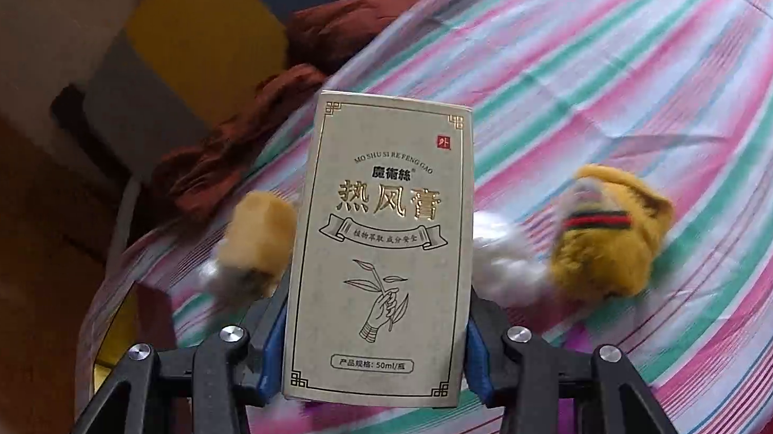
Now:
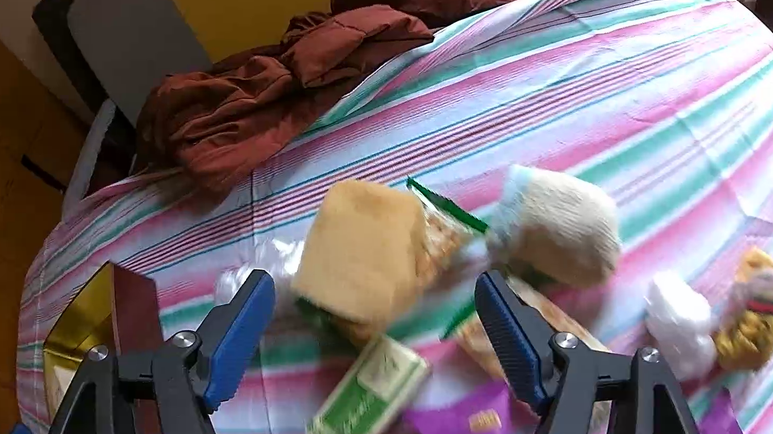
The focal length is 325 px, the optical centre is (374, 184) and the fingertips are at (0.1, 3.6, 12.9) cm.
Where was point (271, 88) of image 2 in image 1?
[226, 147]
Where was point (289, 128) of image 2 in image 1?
[238, 173]
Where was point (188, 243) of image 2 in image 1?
[189, 263]
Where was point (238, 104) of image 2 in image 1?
[206, 162]
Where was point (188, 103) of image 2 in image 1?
[176, 168]
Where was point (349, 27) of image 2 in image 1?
[268, 91]
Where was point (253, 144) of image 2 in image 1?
[217, 188]
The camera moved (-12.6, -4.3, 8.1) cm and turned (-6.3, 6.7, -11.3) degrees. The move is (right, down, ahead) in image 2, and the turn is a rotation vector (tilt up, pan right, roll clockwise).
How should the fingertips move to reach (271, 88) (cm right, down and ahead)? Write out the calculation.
Match in image 1: (226, 147)
Lens distortion: too large to triangulate
Depth ≈ 26.9 cm
Right of the camera ≈ -9.1 cm
Down from the camera ≈ -8.6 cm
From the fingertips = (right, down, depth) − fingertips = (-9.1, -8.6, 26.9) − (0.1, 3.6, 12.9) = (-9.2, -12.2, 14.0) cm
Between the fingers? no
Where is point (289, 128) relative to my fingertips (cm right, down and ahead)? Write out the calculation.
Match in image 1: (238, 173)
Lens distortion: too large to triangulate
Depth ≈ 26.5 cm
Right of the camera ≈ -7.1 cm
Down from the camera ≈ -4.7 cm
From the fingertips = (right, down, depth) − fingertips = (-7.1, -4.7, 26.5) − (0.1, 3.6, 12.9) = (-7.2, -8.3, 13.6) cm
Between the fingers? no
